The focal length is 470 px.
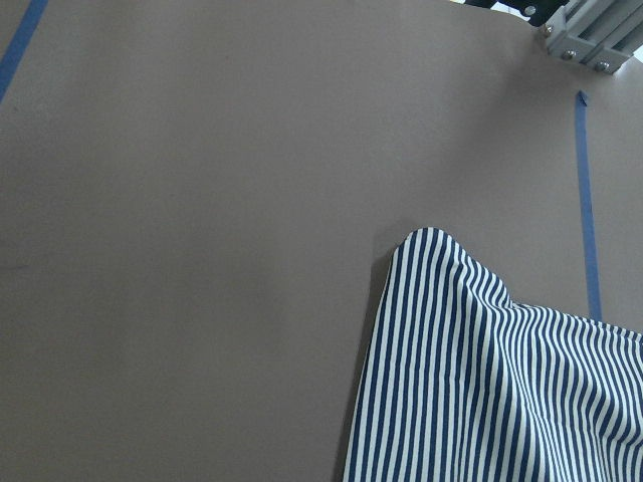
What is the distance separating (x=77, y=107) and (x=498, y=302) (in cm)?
28.3

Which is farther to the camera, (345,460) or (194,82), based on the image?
(194,82)

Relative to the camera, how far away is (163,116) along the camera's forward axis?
11.34 inches

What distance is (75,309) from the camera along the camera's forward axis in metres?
0.240

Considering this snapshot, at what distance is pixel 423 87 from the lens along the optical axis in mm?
345

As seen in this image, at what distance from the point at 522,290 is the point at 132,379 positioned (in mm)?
243

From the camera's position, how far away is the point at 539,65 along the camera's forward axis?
381 mm

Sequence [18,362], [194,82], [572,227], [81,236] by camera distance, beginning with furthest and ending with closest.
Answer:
[572,227] → [194,82] → [81,236] → [18,362]

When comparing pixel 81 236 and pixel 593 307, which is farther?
pixel 593 307

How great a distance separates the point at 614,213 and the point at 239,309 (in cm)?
28.5

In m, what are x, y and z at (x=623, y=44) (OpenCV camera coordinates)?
(0.240, -0.159, 0.369)

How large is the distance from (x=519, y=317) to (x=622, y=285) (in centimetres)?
9.7

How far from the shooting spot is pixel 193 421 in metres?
0.235

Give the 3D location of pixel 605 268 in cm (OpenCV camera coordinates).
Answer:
(20.0, 1.8, 32.9)

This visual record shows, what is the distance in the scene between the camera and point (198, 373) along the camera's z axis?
243 millimetres

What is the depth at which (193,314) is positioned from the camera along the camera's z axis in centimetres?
25.2

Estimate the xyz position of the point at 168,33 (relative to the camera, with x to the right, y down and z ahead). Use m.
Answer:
(-0.102, -0.139, 0.308)

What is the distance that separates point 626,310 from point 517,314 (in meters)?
0.094

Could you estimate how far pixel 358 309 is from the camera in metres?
0.277

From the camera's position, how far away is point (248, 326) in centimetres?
25.7

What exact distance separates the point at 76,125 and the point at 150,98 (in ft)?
0.149

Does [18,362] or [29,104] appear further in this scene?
[29,104]

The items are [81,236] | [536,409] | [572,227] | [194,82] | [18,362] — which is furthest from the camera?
[572,227]
